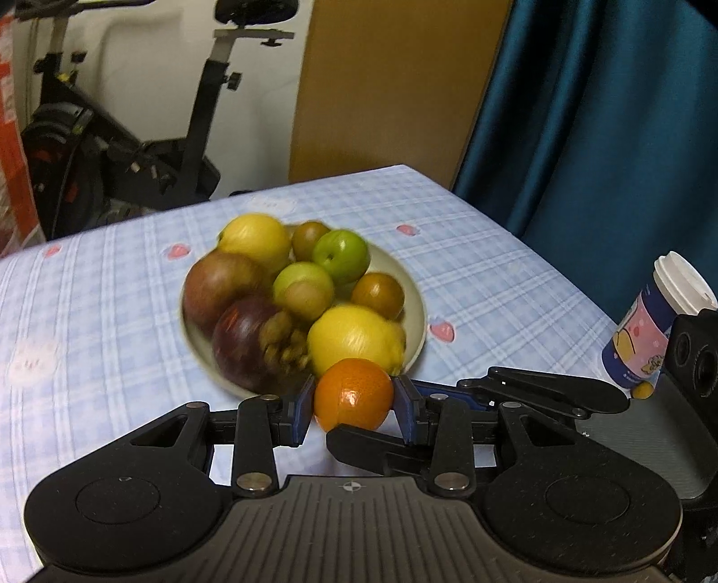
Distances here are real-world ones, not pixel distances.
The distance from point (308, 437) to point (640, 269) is 463 millimetres.
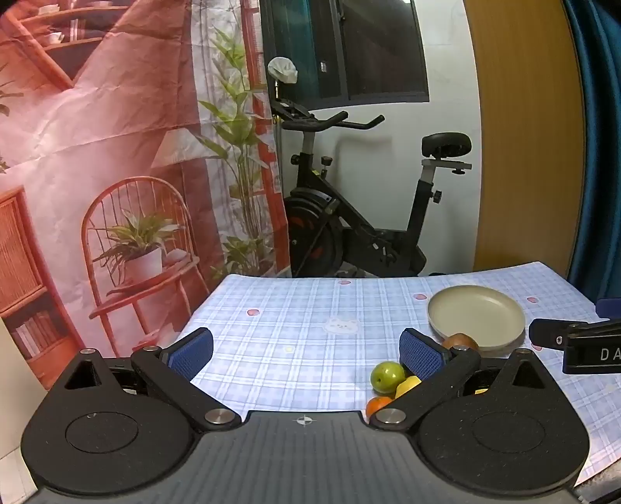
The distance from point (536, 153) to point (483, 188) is 184 millimetres.
